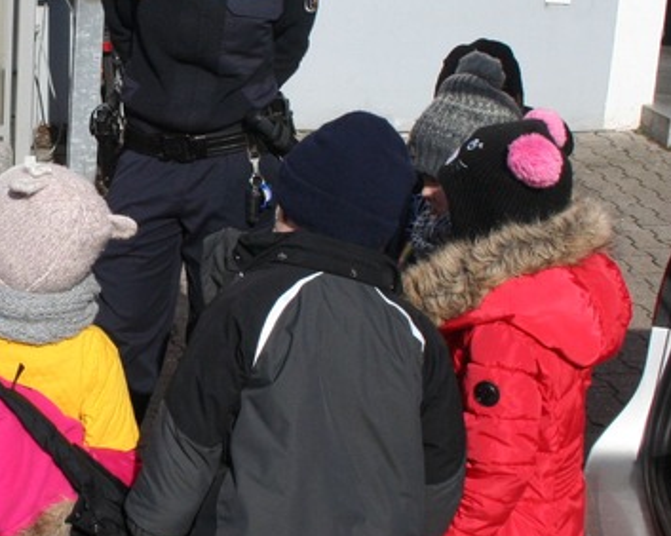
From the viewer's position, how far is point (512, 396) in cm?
279

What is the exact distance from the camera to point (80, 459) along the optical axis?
267cm

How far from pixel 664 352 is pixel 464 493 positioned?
75cm

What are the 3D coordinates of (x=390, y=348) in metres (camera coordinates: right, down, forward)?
(0.09, 0.13, 2.49)

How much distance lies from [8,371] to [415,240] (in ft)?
3.97

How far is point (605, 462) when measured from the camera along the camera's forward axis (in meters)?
3.27

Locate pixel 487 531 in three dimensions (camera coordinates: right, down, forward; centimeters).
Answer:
(28, 49, 281)

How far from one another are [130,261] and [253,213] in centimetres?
38

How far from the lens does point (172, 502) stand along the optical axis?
8.27ft

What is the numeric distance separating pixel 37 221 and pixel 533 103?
6710 millimetres

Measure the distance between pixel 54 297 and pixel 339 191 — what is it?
0.58 meters

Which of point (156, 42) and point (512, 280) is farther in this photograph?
point (156, 42)

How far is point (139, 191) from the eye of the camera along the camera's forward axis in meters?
4.30

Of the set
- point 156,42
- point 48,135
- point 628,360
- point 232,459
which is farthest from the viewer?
point 48,135

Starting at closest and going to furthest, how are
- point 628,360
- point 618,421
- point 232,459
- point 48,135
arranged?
point 232,459 < point 618,421 < point 628,360 < point 48,135

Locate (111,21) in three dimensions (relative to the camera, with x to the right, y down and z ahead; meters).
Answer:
(-0.66, -0.73, 4.52)

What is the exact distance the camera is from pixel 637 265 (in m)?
7.01

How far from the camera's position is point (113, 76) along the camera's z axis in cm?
470

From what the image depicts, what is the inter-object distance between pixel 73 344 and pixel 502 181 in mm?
866

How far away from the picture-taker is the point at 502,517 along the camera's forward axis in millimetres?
2823

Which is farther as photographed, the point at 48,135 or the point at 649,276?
the point at 48,135

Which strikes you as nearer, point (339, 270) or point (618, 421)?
point (339, 270)

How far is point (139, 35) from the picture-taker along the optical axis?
172 inches
